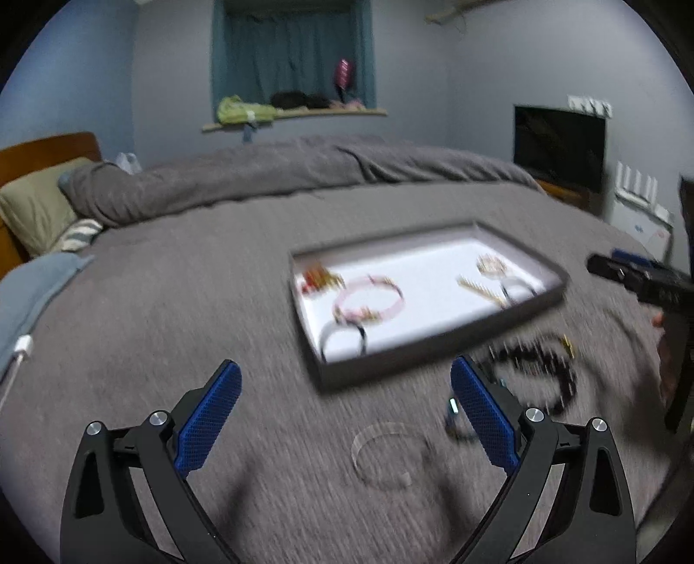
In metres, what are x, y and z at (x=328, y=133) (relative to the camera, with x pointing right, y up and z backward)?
(-0.159, 1.334, -2.066)

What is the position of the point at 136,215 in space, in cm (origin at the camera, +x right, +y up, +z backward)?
(-69.0, 23.1, -65.2)

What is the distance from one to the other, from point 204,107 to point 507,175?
2.217 meters

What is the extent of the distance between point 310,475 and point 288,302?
0.633ft

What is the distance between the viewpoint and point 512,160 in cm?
147.7

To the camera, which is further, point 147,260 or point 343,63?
point 343,63

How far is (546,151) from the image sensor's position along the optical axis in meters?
1.149

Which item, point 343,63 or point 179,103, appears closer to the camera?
point 179,103

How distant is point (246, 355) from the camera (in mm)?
222

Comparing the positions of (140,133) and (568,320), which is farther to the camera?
(140,133)

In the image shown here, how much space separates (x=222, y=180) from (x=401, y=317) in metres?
0.706

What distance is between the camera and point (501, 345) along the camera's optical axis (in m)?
0.204

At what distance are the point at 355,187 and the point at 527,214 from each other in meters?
0.488

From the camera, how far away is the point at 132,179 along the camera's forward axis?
0.732 meters

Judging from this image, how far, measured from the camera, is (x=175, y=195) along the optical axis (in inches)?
26.51

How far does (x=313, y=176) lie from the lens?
0.734m

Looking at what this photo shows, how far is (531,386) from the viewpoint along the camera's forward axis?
16.3 centimetres
